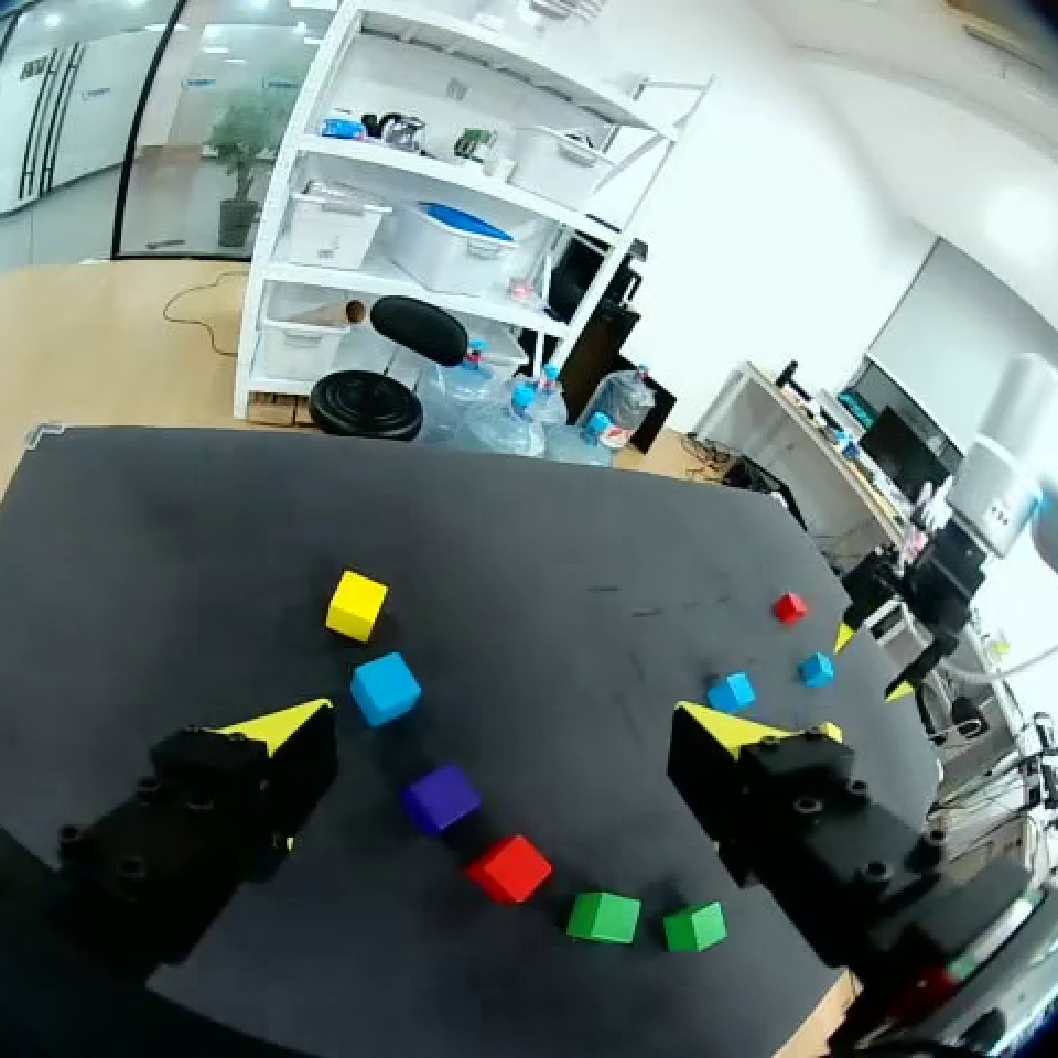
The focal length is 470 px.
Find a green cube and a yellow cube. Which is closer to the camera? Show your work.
Green cube: at (605, 915), depth ≈ 19.6 cm
Yellow cube: at (355, 605), depth ≈ 27.6 cm
Comparison: 19.6 < 27.6
Answer: green cube
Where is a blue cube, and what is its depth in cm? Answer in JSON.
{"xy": [384, 688], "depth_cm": 24.7}
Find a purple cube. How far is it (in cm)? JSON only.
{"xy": [439, 799], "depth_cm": 21.7}
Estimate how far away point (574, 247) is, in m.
1.684
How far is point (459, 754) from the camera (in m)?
0.267
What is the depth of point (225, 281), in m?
1.987
